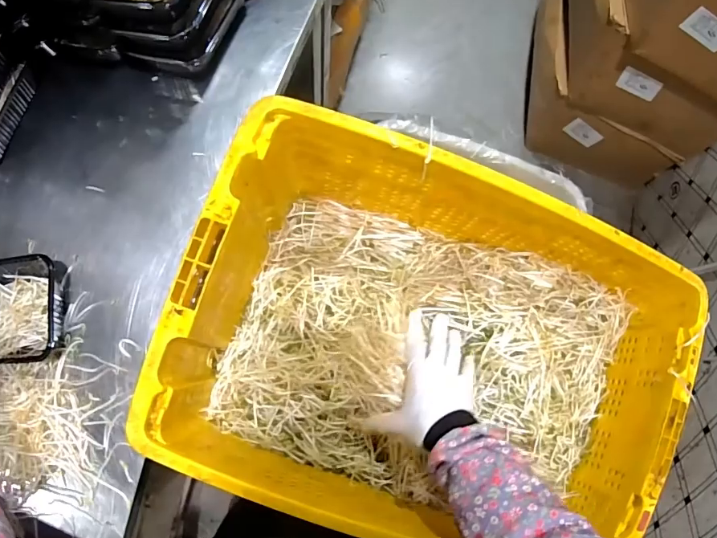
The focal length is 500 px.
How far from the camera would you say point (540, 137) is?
4.753 feet

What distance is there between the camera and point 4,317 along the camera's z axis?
0.483 m

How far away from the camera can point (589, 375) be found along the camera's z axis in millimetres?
629

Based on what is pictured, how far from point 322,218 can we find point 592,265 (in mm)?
390

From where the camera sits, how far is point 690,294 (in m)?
0.525

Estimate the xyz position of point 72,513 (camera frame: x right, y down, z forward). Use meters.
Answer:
(-0.343, 0.291, 0.470)

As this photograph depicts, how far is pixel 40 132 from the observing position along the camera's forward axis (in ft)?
1.850

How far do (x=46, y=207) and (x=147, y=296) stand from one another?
0.640 feet

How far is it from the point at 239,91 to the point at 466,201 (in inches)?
12.22

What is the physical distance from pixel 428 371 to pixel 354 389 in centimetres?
10.2

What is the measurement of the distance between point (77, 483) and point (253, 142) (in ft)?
1.460

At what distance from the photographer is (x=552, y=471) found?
0.587 metres

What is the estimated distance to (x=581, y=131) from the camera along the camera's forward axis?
50.97 inches

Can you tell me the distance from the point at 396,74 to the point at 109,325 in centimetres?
128.0

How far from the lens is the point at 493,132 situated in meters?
1.502

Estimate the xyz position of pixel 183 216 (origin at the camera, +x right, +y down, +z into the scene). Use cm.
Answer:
(-20.1, -6.4, 54.9)

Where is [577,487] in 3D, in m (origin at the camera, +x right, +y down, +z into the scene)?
(0.313, 0.292, 0.591)

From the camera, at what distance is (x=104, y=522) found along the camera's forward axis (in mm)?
476
